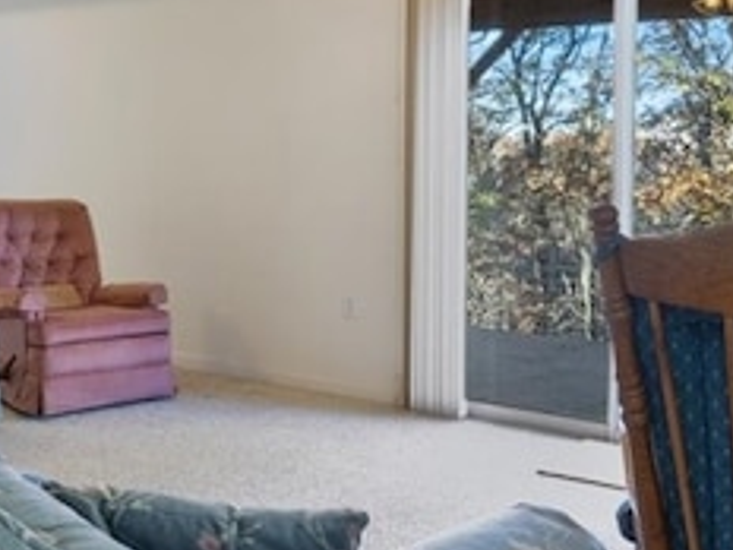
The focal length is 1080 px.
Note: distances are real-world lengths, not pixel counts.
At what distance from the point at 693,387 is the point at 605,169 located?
132 inches

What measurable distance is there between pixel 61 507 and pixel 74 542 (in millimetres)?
95

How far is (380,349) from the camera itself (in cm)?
556

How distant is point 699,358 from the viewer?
5.59 feet

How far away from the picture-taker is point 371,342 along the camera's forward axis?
559 cm

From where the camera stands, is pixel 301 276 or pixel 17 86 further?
pixel 17 86

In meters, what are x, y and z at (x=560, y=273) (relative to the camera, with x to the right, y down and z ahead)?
(0.88, -0.02, 5.21)

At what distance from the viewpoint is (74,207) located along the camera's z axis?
5.62 metres

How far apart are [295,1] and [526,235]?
174 centimetres

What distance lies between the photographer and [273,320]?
5924 millimetres

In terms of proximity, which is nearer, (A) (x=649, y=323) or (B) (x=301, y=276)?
(A) (x=649, y=323)

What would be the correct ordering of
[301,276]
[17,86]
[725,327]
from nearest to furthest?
1. [725,327]
2. [301,276]
3. [17,86]

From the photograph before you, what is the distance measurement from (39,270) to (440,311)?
205cm

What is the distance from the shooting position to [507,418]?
5.22 m

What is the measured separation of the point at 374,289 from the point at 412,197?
0.54 metres

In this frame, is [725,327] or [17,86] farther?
[17,86]

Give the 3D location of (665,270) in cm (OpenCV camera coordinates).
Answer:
(43, -1, 166)

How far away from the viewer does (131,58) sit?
20.9ft

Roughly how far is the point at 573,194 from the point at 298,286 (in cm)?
155

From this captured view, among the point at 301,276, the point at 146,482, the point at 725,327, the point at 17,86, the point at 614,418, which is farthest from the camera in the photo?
the point at 17,86

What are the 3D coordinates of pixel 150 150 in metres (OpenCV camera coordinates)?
(-1.30, -0.75, 6.34)

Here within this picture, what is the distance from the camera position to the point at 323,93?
5.65m

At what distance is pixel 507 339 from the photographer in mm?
5384
